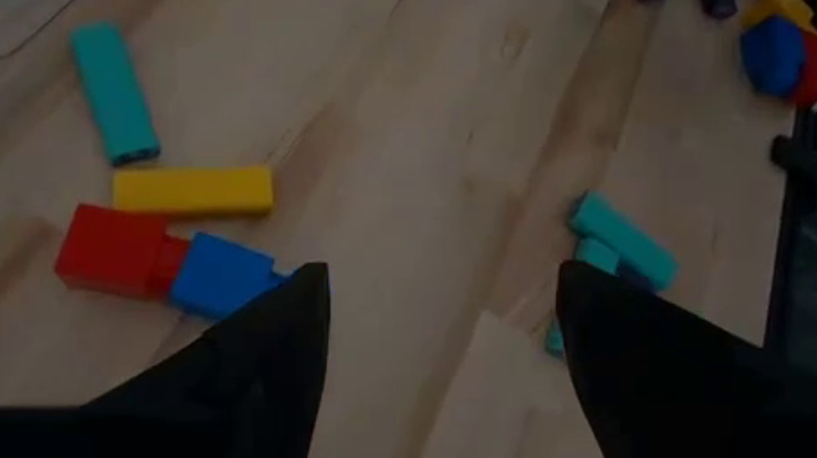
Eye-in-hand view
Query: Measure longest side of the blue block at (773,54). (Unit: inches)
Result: 2.7
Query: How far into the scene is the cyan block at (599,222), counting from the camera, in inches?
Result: 14.3
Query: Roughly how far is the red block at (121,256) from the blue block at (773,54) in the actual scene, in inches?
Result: 20.0
